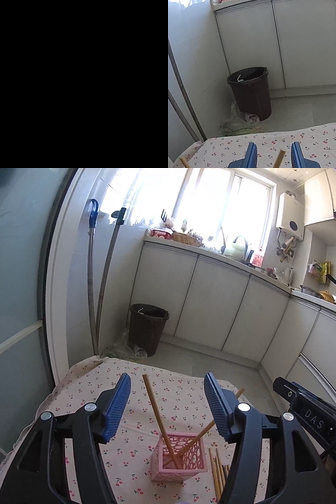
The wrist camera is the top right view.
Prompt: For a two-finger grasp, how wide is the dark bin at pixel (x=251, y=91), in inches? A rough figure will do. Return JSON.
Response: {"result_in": 9}

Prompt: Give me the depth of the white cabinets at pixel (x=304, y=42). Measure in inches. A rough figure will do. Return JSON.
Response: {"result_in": 40}

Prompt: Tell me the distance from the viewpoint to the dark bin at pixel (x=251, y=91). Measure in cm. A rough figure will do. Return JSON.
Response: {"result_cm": 94}

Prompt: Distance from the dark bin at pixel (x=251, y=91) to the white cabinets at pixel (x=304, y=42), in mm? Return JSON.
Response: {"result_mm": 462}

